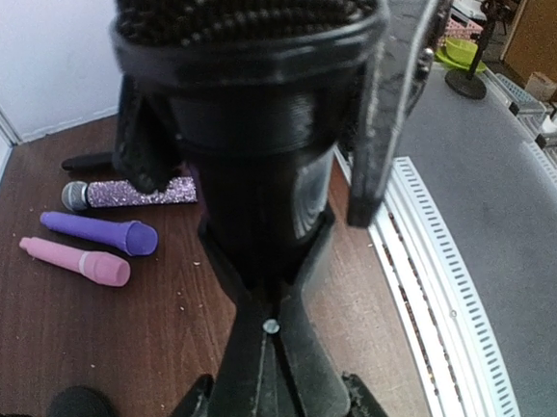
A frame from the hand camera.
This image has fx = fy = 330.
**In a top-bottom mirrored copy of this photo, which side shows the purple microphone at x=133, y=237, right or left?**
left

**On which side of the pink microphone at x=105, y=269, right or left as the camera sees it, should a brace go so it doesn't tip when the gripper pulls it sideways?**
right

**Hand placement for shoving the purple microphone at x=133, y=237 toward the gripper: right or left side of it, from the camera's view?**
left

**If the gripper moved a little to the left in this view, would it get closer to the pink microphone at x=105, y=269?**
yes

